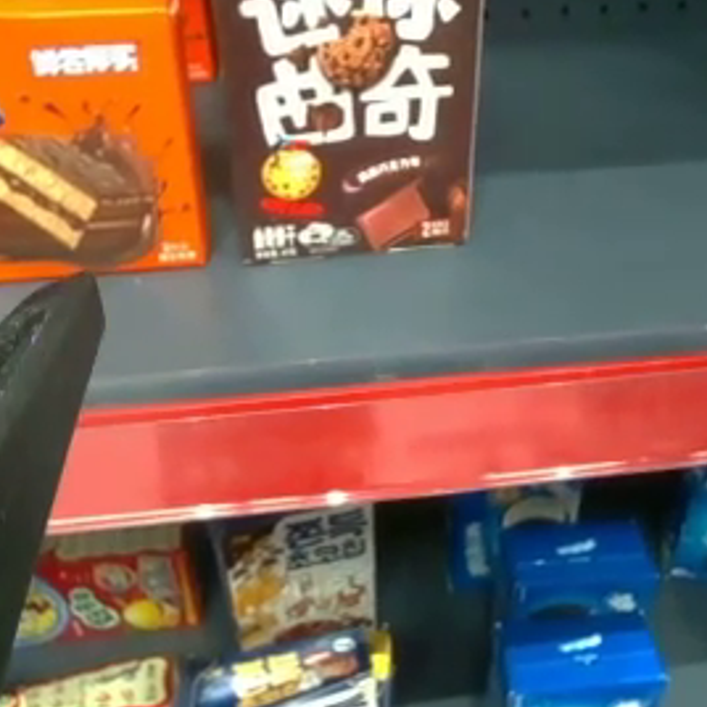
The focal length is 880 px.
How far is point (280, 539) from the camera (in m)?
0.582
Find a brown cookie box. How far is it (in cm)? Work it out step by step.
Position in the image: (349, 64)
Endpoints: (222, 67), (476, 67)
Apparent span = 476 - 222 = 254 px
Physical span ≈ 8.8 cm
Distance from the camera = focal length × physical span / apparent span = 880 × 8.8 / 254 = 30.5 cm
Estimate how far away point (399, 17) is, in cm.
29.2
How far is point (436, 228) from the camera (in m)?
0.348
